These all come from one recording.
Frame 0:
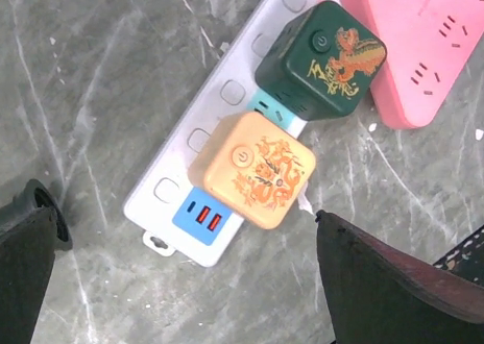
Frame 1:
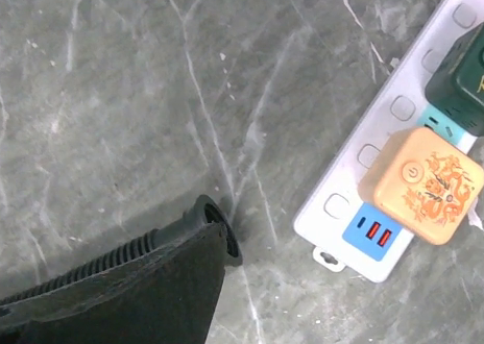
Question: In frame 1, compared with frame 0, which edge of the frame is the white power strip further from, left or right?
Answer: Left.

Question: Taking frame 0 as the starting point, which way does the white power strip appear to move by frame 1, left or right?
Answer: Right.

